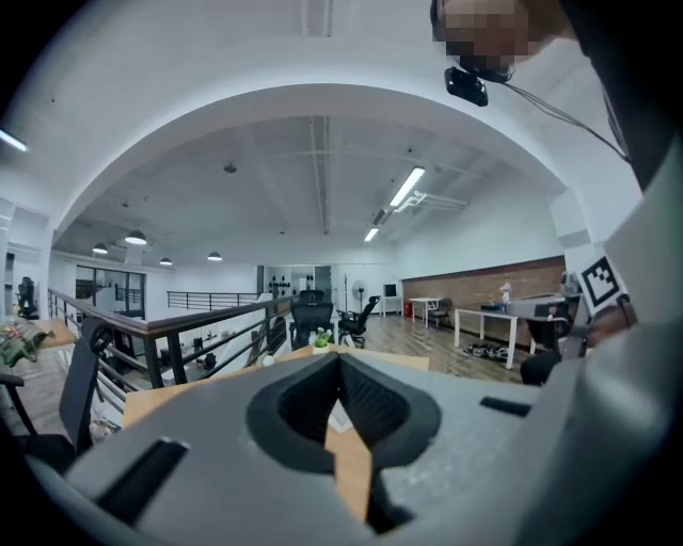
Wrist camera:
The surface at (303, 228) has a depth from the camera of 5.50 m.
Looking through the camera, the surface at (377, 212) is about 4.64 m away.
Between the surface at (323, 304) and the surface at (303, 188), the one more in the foreground is the surface at (323, 304).
The surface at (448, 335) sits 3.01 m from the camera.
